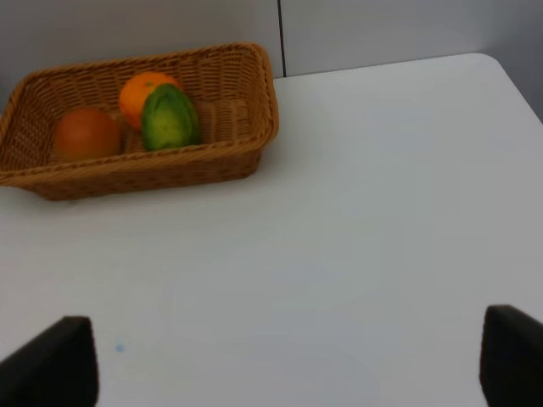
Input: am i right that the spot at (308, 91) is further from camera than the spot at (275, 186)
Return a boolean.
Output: True
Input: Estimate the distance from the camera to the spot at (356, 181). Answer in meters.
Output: 0.538
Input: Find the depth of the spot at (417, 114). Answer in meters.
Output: 0.605
